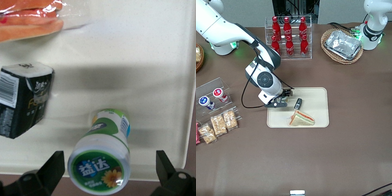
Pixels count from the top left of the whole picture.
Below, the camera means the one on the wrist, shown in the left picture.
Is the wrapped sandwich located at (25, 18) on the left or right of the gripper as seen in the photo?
left
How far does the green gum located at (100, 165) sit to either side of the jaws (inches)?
0.3 inches left
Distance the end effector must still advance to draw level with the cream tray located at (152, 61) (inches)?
around 1.5 inches
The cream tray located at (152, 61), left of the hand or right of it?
right
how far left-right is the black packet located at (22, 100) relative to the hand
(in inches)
3.4 inches left
